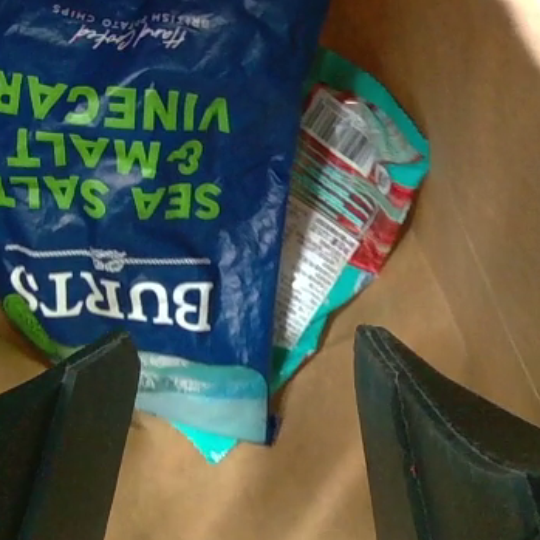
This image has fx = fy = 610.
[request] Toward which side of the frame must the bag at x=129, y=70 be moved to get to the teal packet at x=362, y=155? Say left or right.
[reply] right
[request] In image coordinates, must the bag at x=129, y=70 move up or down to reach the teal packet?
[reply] down
